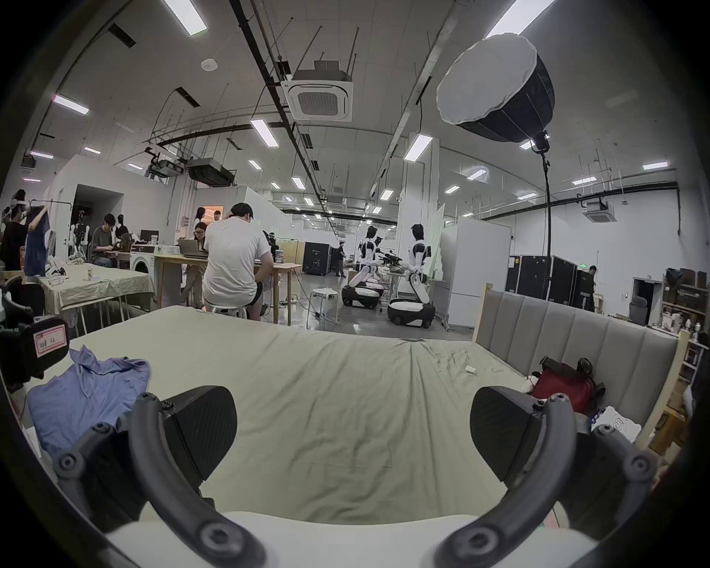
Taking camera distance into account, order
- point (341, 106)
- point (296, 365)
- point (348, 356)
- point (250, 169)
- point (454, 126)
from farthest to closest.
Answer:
point (250, 169) > point (454, 126) > point (341, 106) > point (348, 356) > point (296, 365)

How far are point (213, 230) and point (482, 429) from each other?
5.750ft

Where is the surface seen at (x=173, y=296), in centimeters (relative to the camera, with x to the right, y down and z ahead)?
(-245.1, 16.8, 214.9)

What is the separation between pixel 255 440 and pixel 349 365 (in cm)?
48.1

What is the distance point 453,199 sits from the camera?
7280mm

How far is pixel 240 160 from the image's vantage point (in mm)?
6443

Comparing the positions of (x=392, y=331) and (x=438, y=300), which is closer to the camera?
(x=392, y=331)

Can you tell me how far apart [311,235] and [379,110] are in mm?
5118

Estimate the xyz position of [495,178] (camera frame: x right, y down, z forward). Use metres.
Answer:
(5.161, -3.897, 5.994)

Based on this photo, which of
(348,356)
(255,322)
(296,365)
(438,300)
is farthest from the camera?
(438,300)

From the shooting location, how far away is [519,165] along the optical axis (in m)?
4.877

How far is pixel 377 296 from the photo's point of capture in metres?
3.868

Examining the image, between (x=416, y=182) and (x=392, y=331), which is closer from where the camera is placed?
(x=392, y=331)

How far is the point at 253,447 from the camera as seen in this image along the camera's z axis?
324 mm

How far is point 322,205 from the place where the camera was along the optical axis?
798.0cm

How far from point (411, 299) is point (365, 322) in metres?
0.811

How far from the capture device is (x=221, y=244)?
1308 mm

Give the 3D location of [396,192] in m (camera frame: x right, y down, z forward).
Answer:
(1.476, -3.252, 6.885)

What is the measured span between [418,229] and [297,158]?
232.05 inches

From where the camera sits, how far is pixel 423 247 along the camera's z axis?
2.886 metres

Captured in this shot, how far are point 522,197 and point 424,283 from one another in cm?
688.4

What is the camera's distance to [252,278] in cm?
149.4

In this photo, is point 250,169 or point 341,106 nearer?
point 341,106
